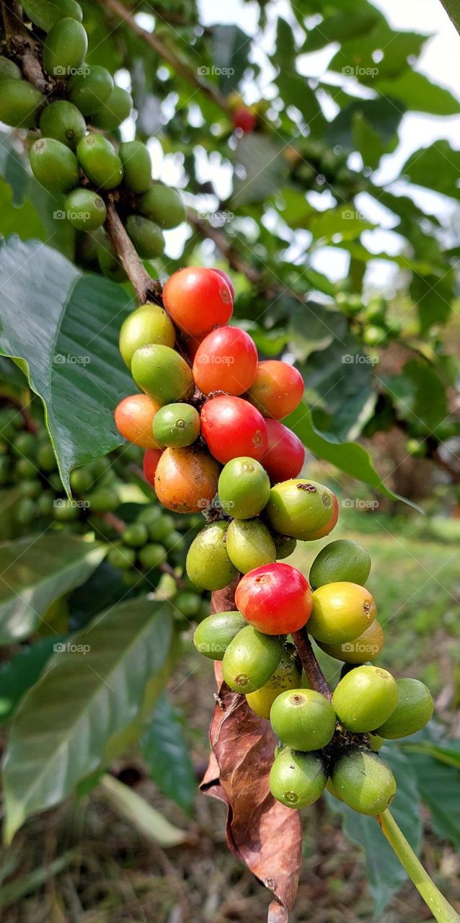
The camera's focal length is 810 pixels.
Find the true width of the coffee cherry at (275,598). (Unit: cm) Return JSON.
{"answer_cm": 1.4}

